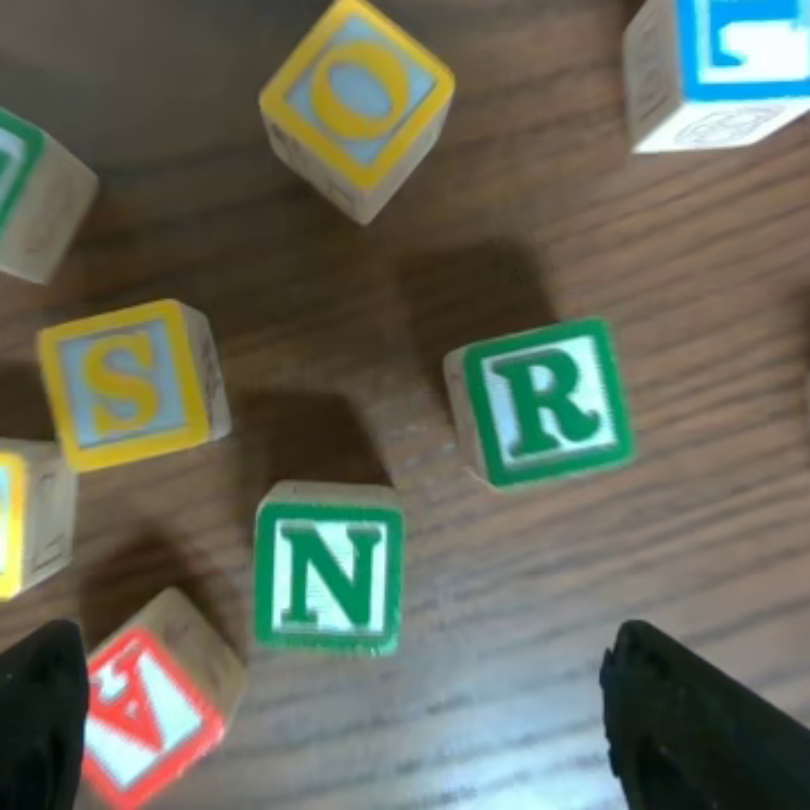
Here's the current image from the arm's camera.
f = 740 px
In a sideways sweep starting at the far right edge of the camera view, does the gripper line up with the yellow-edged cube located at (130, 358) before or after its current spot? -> after
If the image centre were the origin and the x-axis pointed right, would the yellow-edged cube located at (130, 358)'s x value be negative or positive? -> negative
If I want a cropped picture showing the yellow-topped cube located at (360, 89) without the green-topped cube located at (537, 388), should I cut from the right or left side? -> right
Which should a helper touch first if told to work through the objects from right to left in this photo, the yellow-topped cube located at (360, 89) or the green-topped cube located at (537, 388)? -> the green-topped cube
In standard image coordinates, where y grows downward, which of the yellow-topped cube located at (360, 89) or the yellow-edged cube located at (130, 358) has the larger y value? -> the yellow-edged cube
